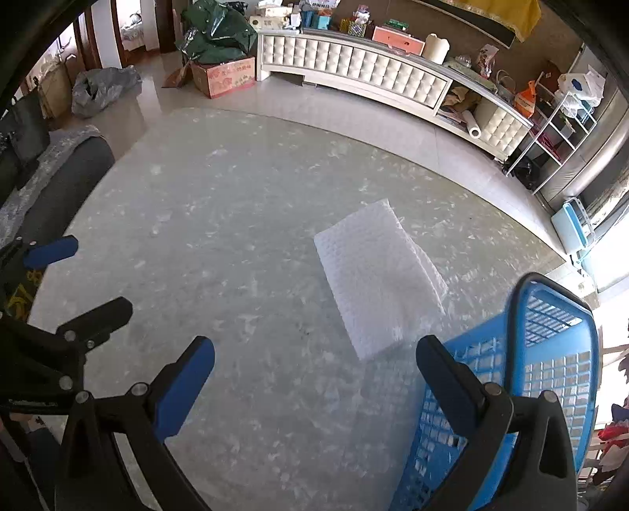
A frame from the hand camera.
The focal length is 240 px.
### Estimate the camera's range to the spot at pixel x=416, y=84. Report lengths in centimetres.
95.3 centimetres.

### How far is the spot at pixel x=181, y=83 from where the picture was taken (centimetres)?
108.2 centimetres.

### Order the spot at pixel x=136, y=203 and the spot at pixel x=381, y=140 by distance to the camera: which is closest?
The spot at pixel x=136, y=203.

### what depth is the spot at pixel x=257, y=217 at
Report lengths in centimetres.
23.5 centimetres.

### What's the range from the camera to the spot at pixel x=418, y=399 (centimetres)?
17.8 centimetres.

